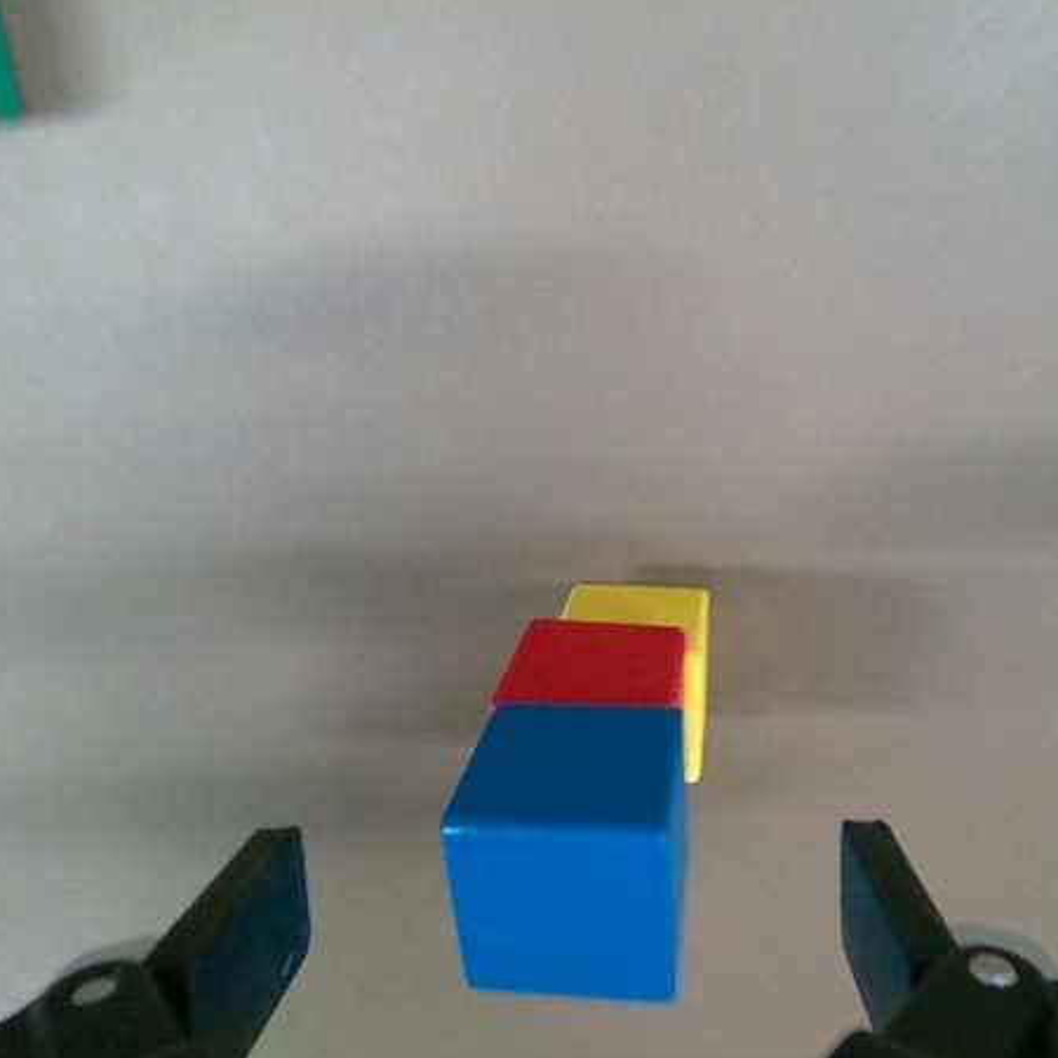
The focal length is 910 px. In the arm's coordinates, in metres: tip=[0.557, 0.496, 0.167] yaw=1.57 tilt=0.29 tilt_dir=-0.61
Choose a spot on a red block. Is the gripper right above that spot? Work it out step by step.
Red block: pixel (593, 664)
Spot straight below the gripper: (675, 512)
Offset right in the picture: about -0.015 m
Offset up in the picture: about -0.018 m
Picture right, in the arm's axes = (cos(yaw), sin(yaw)) = (cos(1.57), sin(1.57)) = (0.001, 1.000)
Picture up, in the arm's axes = (-sin(yaw), cos(yaw)) = (-1.000, 0.001)
Move = offset right * picture right + offset up * picture up = -0.015 * (0.001, 1.000) + (-0.018) * (-1.000, 0.001) = (0.018, -0.015) m
New position = tip + move = (0.557, 0.496) + (0.018, -0.015) = (0.575, 0.481) m
Length of the move = sqrt(0.018^2 + (-0.015)^2) = 0.023 m
Lined up (within 0.02 m)? 0.023 >= 0.02, so no
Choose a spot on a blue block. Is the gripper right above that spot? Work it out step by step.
Blue block: pixel (572, 856)
Spot straight below the gripper: (675, 512)
Offset right in the picture: about -0.005 m
Offset up in the picture: about -0.023 m
Picture right, in the arm's axes = (cos(yaw), sin(yaw)) = (cos(1.57), sin(1.57)) = (0.001, 1.000)
Picture up, in the arm's axes = (-sin(yaw), cos(yaw)) = (-1.000, 0.001)
Move = offset right * picture right + offset up * picture up = -0.005 * (0.001, 1.000) + (-0.023) * (-1.000, 0.001) = (0.023, -0.005) m
New position = tip + move = (0.557, 0.496) + (0.023, -0.005) = (0.580, 0.491) m
Length of the move = sqrt(0.023^2 + (-0.005)^2) = 0.024 m
Lined up (within 0.02 m)? 0.024 >= 0.02, so no
